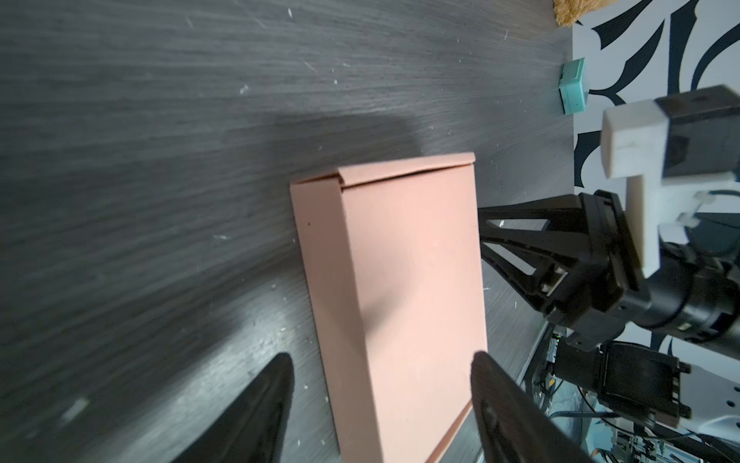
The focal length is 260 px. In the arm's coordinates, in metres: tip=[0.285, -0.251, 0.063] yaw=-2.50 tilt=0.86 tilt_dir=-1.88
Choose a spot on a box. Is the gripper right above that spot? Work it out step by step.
Box: pixel (400, 281)
Going straight down, the gripper lands at: (340, 348)
Error right in the image ≈ 0.023 m
Error up in the image ≈ 0.025 m
Image right, in the arm's axes = (cos(yaw), sin(yaw)) = (cos(-2.50), sin(-2.50)) = (-0.801, -0.598)
Image up, in the arm's axes = (-sin(yaw), cos(yaw)) = (0.598, -0.801)
Move = error right · image right + error up · image up = 0.023 · (-0.801, -0.598) + 0.025 · (0.598, -0.801) = (-0.003, -0.034) m
New position = tip + move = (0.285, -0.251) + (-0.003, -0.034) = (0.282, -0.285) m
Length of the move = √((-0.003)² + (-0.034)²) = 0.034 m
Lined up (within 0.02 m)? 0.034 ≥ 0.02, so no
